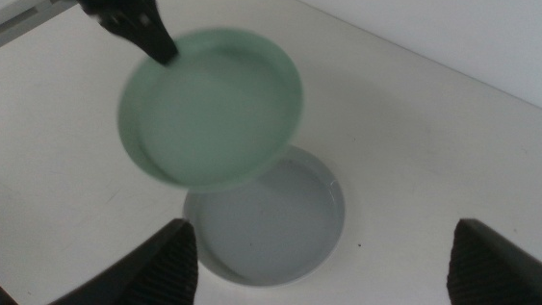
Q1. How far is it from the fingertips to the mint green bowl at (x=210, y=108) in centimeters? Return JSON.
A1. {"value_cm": 35.5}

